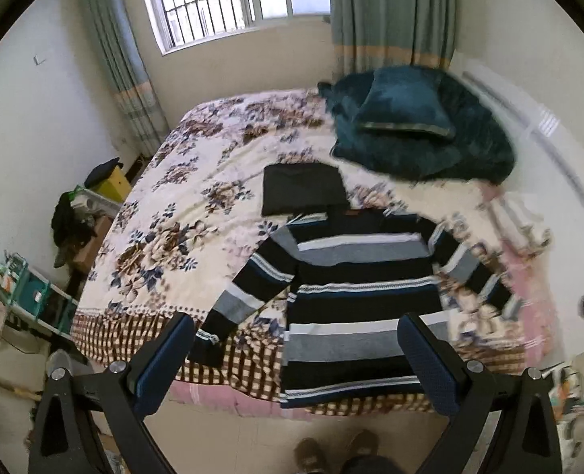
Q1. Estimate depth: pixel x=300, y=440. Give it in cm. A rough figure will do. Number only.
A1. 67

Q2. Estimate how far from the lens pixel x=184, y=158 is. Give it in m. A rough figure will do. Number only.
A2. 1.04

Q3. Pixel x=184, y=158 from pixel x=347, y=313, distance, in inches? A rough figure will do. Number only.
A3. 38

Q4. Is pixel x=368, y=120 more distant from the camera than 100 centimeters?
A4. no

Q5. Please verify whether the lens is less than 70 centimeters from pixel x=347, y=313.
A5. yes

